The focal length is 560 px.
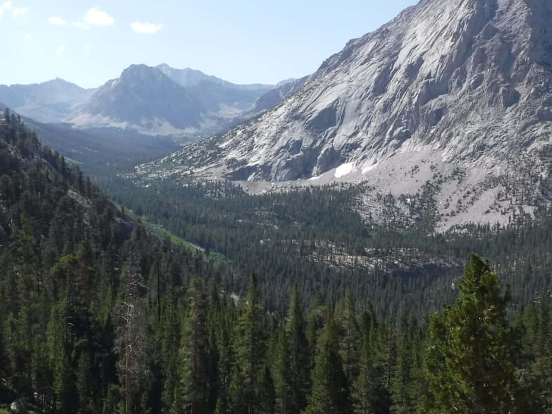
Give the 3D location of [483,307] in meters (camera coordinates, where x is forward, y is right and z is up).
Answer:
(17.53, 6.15, -3.04)

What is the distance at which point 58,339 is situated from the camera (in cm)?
3972

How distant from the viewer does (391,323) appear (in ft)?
183

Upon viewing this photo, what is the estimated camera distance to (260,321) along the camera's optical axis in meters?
46.7

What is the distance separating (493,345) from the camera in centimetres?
1714

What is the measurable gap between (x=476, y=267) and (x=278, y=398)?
27.3 metres

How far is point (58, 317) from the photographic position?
1713 inches

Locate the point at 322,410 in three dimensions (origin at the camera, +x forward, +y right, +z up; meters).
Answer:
(35.76, 2.84, -12.97)

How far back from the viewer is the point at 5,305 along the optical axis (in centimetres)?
4497

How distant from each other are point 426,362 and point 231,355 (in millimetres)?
30630

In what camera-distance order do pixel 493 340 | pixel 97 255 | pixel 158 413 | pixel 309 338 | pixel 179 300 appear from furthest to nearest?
pixel 97 255, pixel 179 300, pixel 309 338, pixel 158 413, pixel 493 340

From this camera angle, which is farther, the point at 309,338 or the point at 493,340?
the point at 309,338

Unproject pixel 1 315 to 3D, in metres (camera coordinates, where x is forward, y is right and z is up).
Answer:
(41.11, -21.43, -8.52)

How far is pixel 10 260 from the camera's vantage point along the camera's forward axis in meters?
56.5

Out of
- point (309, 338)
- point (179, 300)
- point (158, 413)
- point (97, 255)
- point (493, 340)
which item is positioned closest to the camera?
point (493, 340)

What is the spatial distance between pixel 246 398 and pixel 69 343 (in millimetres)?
14390

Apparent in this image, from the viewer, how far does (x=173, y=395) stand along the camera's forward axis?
41421 mm

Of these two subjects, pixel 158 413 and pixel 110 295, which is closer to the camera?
pixel 158 413

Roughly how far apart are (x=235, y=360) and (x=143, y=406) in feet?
27.4

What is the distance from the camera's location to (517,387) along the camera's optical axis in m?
17.4

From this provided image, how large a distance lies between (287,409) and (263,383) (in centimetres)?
341

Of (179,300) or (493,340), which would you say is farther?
(179,300)

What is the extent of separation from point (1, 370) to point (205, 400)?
15182 mm
